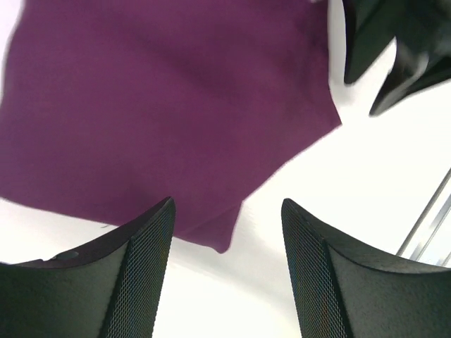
[INFO] gripper tip distance to the purple cloth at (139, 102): 13.4 cm
